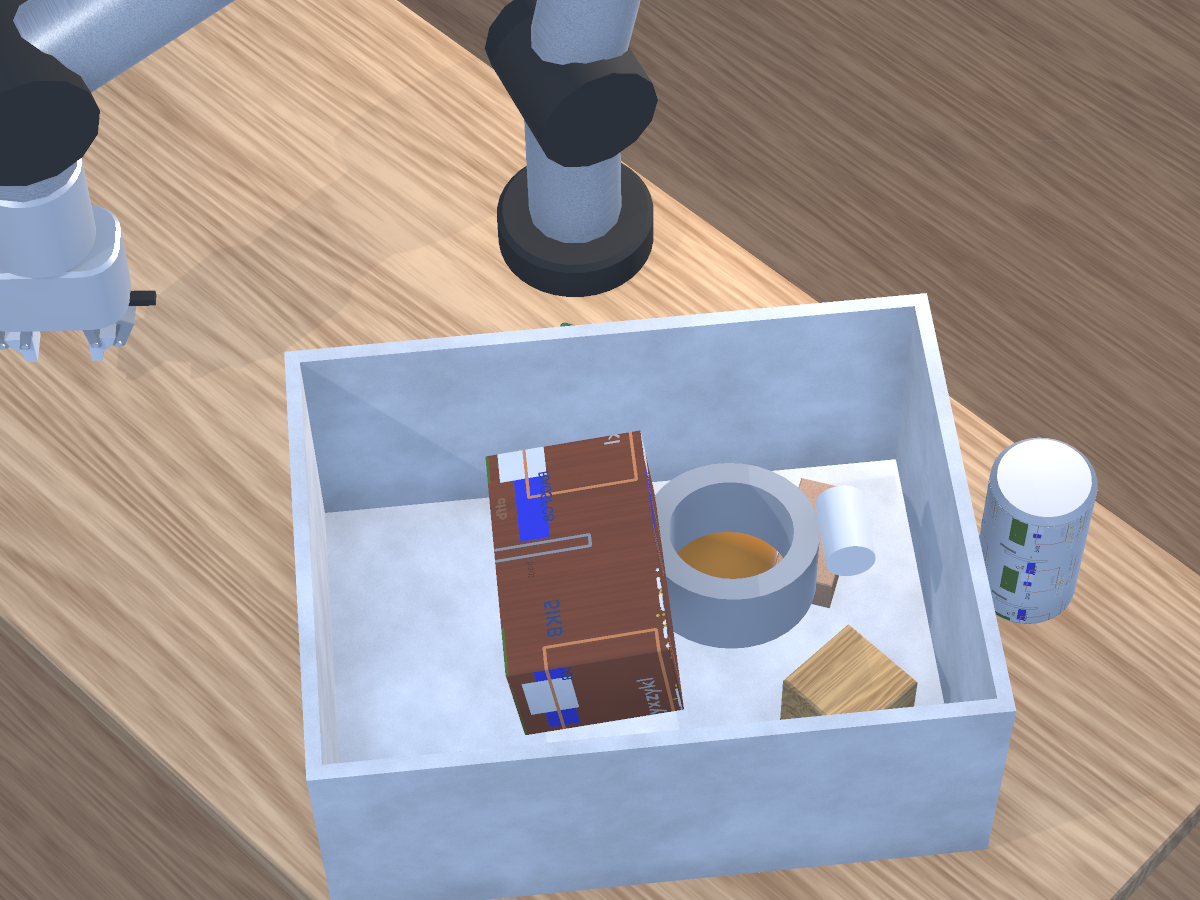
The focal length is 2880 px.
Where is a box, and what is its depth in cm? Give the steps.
Pixel: (582, 584)
Opposite edges: (561, 444), (598, 722)
Apparent size = sqrt((598 - 561)^2 + (722 - 444)^2) = 280 px
True size: about 16.9 cm
Distance from the camera = focal length * true size / apparent size = 2880 * 16.9 / 280 = 173.8 cm
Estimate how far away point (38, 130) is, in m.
1.662
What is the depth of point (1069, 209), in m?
2.875
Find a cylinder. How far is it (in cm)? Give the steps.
Pixel: (845, 531)
Opposite edges: (836, 486), (853, 574)
Apparent size = sqrt((853 - 836)^2 + (574 - 486)^2) = 90 px
True size: about 5.5 cm
Distance from the camera = focal length * true size / apparent size = 2880 * 5.5 / 90 = 176.0 cm
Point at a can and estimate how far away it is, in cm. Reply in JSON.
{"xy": [1036, 527], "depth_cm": 175.9}
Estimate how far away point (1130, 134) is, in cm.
293.0
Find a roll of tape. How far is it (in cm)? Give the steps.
Pixel: (751, 514)
Opposite edges: (730, 463), (755, 645)
Apparent size = sqrt((755 - 730)^2 + (645 - 463)^2) = 184 px
True size: about 11.6 cm
Distance from the camera = focal length * true size / apparent size = 2880 * 11.6 / 184 = 181.6 cm
